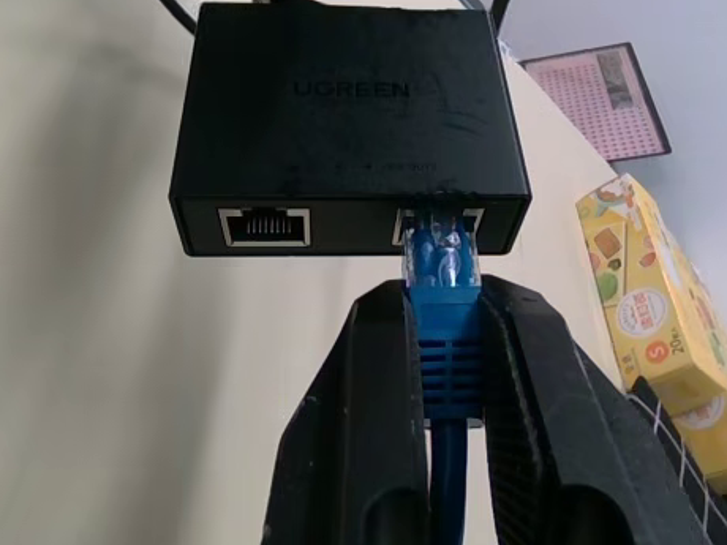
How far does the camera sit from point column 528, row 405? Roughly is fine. 7 cm
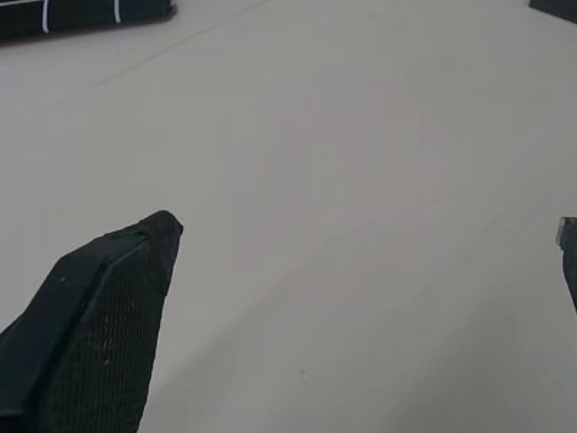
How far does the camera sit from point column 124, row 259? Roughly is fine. 8 cm
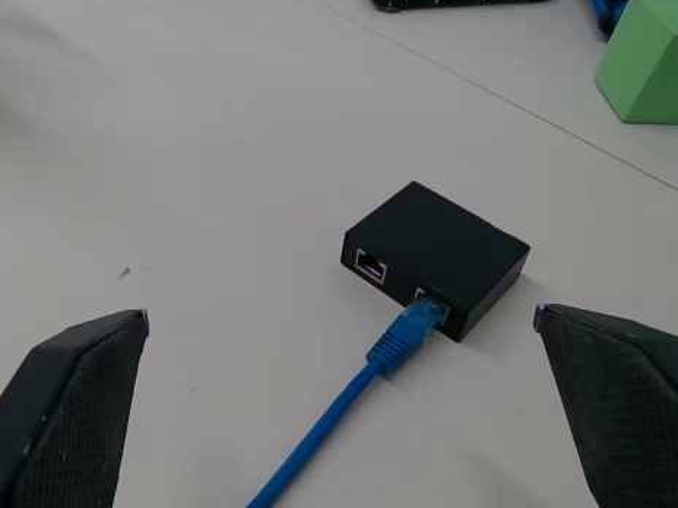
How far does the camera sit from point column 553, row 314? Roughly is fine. 10 cm
